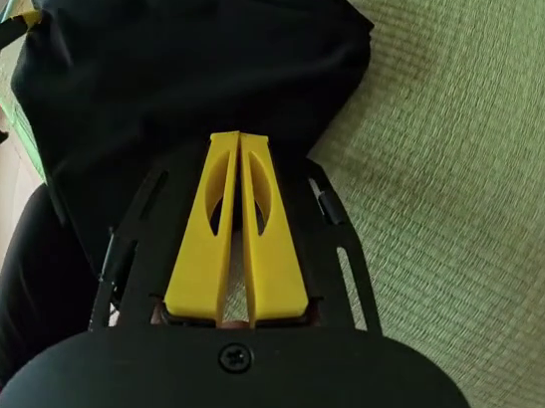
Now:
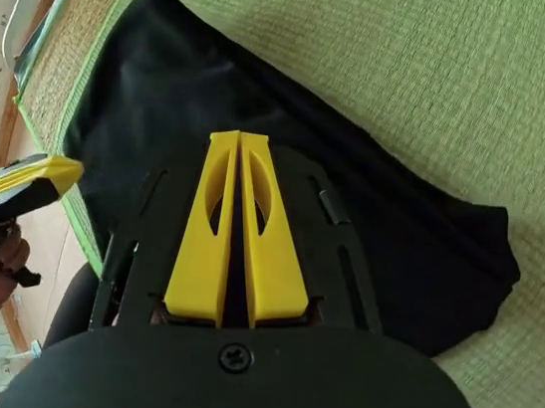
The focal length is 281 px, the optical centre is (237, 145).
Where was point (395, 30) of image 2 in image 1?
out of view
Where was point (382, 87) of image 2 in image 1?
out of view
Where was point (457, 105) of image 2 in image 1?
out of view
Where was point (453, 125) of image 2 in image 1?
out of view
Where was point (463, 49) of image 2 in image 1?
out of view
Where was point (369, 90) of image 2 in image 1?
out of view
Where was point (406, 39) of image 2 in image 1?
out of view
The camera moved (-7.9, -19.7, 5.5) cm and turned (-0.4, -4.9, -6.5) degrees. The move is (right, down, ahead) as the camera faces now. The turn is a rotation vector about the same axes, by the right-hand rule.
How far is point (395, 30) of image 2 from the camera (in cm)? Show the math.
In image 1: out of view, so can't triangulate
Depth by eye ≈ 24.2 cm
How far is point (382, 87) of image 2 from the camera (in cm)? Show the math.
In image 1: out of view, so can't triangulate
Depth by eye ≈ 24.6 cm
